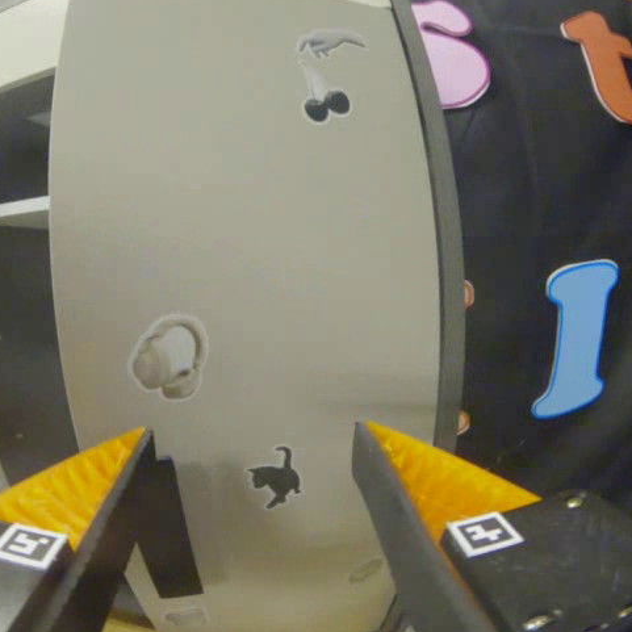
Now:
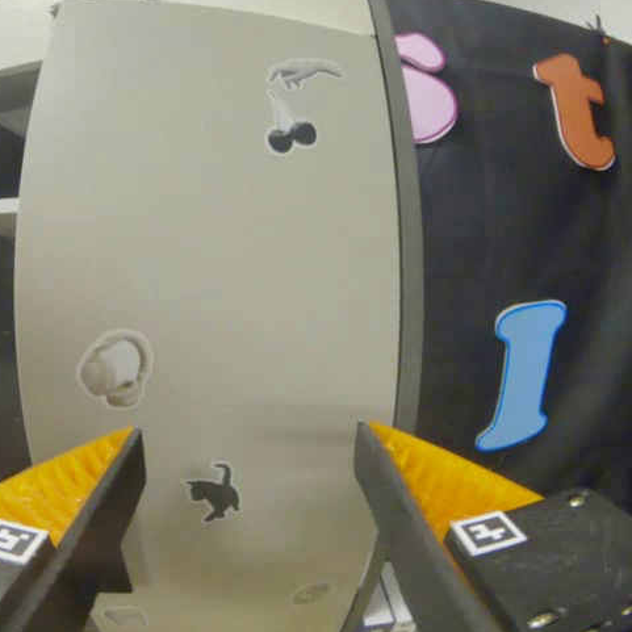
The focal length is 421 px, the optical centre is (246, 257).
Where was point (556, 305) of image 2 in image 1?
[607, 265]
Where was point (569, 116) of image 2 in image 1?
[603, 72]
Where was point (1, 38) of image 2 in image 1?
[31, 42]
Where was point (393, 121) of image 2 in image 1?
[418, 89]
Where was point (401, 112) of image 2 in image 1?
[425, 80]
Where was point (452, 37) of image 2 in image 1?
[476, 1]
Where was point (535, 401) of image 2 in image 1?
[590, 366]
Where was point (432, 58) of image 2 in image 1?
[459, 23]
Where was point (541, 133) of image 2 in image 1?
[577, 90]
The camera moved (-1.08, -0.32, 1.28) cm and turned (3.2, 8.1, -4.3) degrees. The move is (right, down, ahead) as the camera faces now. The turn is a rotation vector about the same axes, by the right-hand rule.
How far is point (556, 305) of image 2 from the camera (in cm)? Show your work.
Match in image 1: (607, 265)
Lens distortion: too large to triangulate
Depth ≈ 56.7 cm
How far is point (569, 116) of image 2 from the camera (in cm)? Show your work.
Match in image 1: (603, 72)
Lens distortion: too large to triangulate
Depth ≈ 55.6 cm
